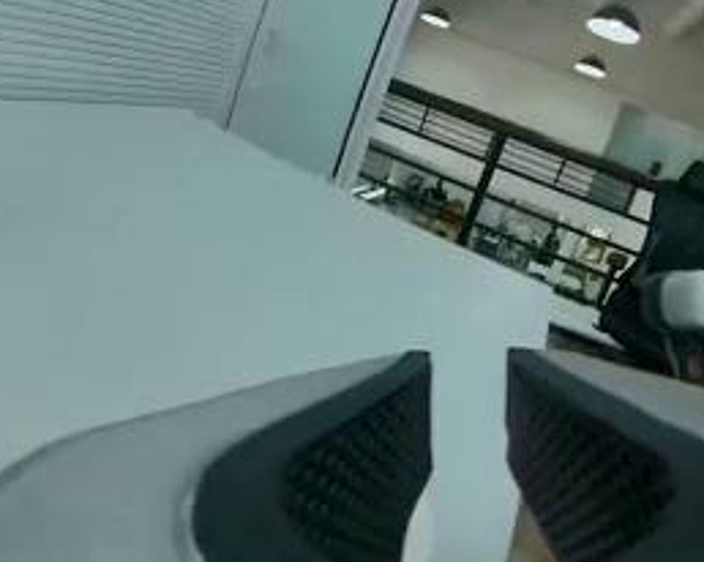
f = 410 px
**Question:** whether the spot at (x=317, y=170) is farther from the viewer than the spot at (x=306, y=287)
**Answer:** yes

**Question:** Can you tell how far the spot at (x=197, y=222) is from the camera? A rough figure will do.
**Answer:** 58 cm

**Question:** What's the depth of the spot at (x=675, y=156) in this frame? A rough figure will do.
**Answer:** 304 cm

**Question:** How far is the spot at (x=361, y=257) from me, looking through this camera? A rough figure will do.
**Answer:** 64 cm

